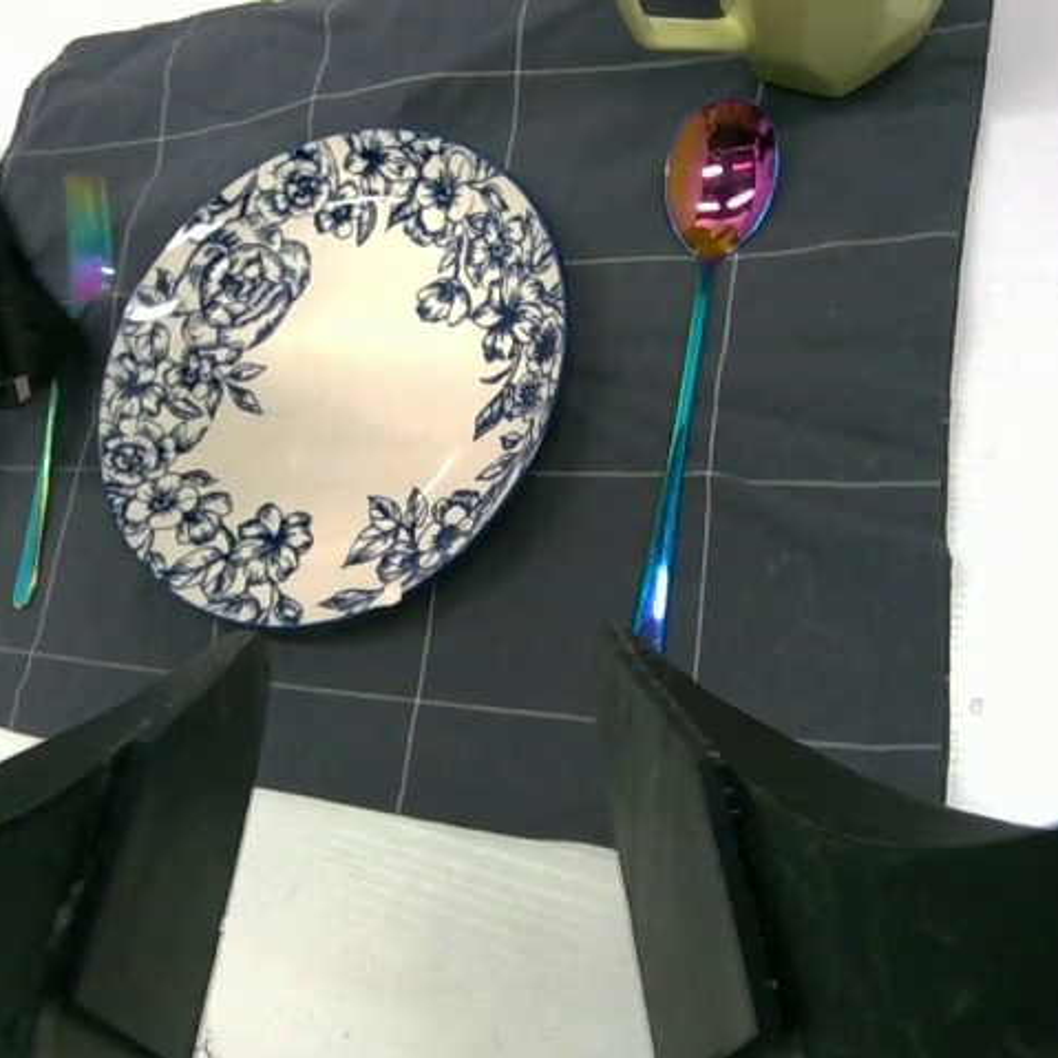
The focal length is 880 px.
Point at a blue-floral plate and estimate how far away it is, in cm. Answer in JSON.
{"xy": [334, 369], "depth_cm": 36.4}
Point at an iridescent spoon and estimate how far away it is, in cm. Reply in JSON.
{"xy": [723, 164], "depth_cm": 30.5}
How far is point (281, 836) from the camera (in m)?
0.330
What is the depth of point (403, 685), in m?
0.326
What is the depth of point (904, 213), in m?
0.296
